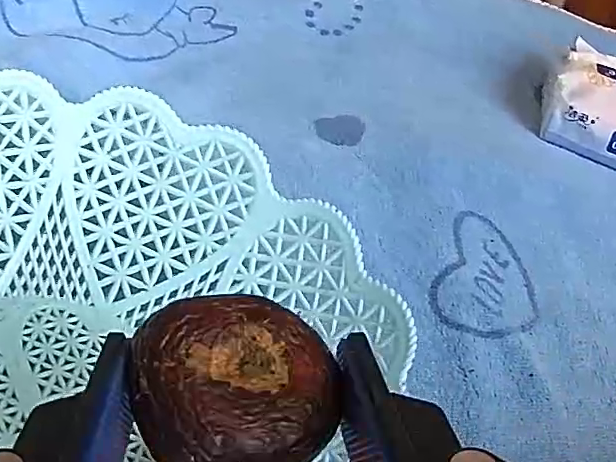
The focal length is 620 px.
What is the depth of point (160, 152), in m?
0.219
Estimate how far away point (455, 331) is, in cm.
24.3
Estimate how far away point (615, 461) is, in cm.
19.6
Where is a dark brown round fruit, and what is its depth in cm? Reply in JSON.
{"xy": [236, 388], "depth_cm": 10.2}
